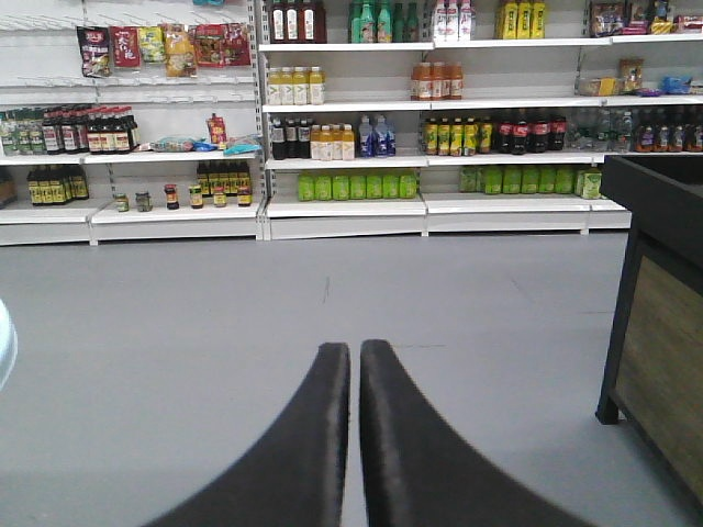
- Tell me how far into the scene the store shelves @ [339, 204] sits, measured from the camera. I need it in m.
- 3.060m
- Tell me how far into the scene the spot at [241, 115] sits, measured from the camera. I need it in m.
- 3.133m
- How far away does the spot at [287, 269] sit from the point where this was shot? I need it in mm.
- 2618mm
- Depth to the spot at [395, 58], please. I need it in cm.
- 302.4cm
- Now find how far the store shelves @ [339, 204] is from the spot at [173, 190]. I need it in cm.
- 91.4cm
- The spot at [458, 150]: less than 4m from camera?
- yes
